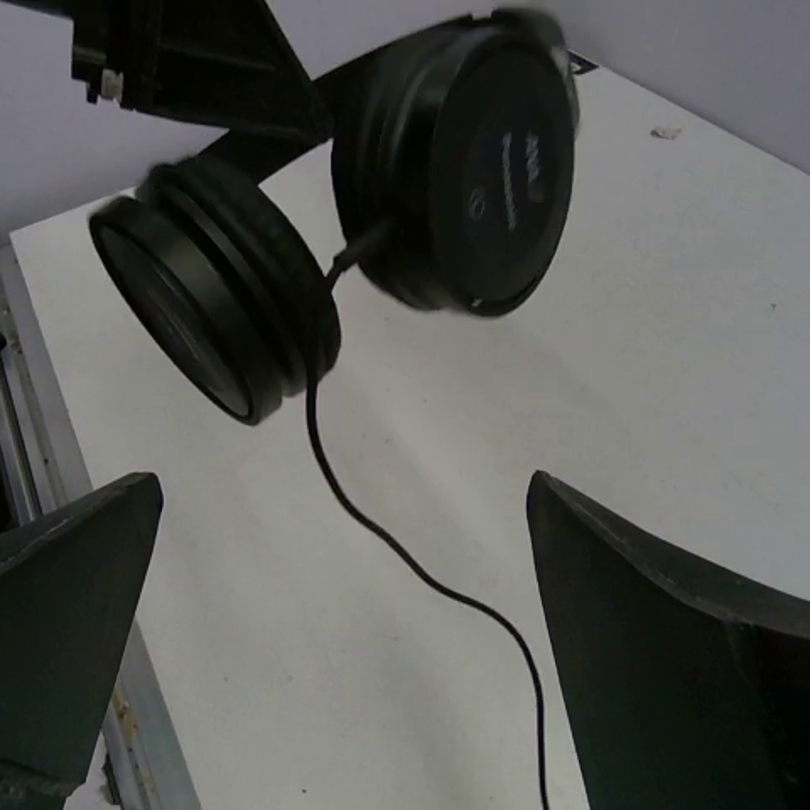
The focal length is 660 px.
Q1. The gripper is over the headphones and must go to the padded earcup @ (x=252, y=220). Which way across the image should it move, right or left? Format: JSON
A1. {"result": "left"}

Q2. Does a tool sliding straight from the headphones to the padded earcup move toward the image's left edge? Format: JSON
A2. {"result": "yes"}

